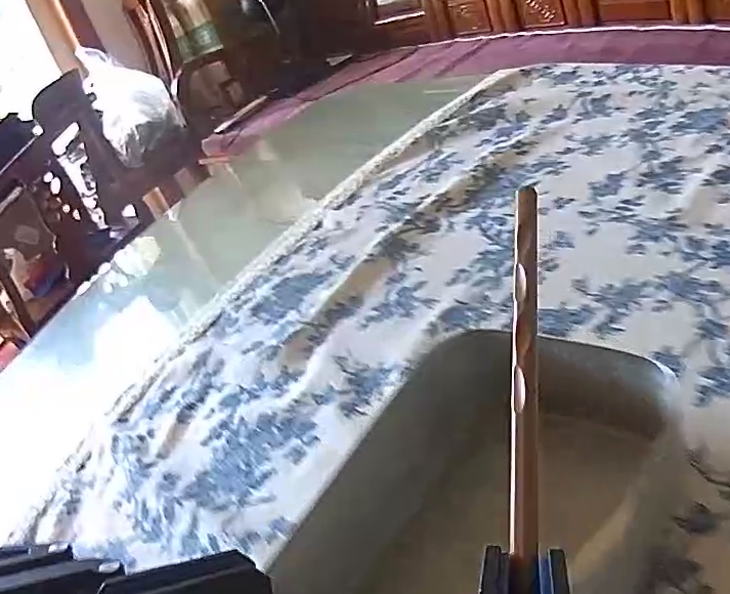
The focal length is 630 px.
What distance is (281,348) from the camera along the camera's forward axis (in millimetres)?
455

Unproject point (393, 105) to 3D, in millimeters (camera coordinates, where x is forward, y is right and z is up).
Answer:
(852, 29, 265)

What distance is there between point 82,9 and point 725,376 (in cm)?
234.0

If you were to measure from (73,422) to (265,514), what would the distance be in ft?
0.983

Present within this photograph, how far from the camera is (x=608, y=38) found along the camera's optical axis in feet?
3.830

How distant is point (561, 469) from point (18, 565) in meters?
0.232

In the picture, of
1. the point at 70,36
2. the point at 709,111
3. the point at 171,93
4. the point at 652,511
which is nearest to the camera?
the point at 652,511

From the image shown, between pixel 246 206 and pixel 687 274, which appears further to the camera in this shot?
pixel 246 206

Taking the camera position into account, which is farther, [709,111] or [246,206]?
[246,206]

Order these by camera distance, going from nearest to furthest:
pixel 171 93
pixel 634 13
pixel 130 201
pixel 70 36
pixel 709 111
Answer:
pixel 709 111, pixel 634 13, pixel 130 201, pixel 171 93, pixel 70 36

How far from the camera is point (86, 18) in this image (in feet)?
6.427

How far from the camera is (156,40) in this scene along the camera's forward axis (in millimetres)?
1905

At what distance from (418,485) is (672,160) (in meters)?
0.338

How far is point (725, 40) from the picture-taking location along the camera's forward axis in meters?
0.965

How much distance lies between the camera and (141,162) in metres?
1.829

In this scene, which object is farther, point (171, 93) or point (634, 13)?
point (171, 93)

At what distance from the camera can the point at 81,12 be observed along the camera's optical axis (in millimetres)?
1946

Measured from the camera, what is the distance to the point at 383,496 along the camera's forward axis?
0.909 feet

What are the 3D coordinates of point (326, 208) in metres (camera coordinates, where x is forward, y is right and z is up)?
(0.638, -0.041, 0.090)

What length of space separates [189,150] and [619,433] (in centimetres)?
179.8

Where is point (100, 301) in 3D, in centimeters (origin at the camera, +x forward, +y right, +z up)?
(75.5, -33.8, 0.7)

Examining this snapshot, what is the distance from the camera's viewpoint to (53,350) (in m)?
0.714

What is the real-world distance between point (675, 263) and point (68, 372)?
59.7cm
